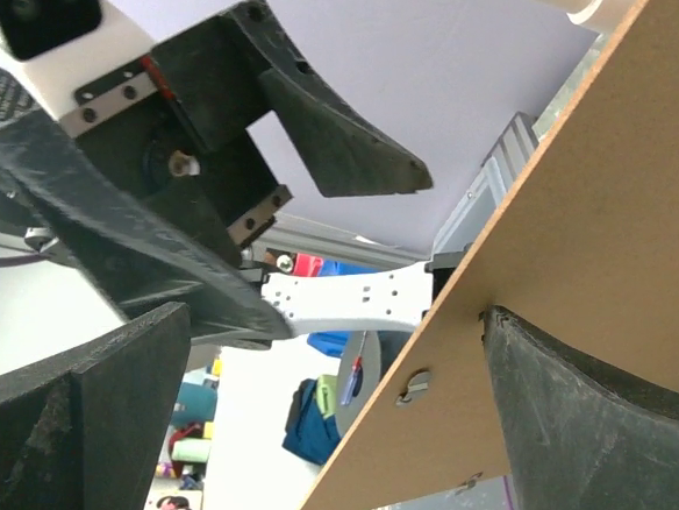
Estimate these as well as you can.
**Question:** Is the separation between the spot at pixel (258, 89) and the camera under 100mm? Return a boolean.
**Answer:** False

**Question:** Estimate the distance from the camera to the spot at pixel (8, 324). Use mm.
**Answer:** 2995mm, roughly.

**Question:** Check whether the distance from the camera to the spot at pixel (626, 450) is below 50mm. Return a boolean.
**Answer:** False

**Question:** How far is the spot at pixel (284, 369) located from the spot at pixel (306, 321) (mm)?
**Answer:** Roughly 2373mm in a straight line.

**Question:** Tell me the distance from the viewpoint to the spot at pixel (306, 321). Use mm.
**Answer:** About 506mm.

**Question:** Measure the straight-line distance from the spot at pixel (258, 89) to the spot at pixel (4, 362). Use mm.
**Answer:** Looks like 3279mm.

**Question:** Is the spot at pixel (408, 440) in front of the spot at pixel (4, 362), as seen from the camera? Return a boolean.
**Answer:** True

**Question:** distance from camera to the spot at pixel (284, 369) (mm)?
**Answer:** It's roughly 2796mm from the lens.

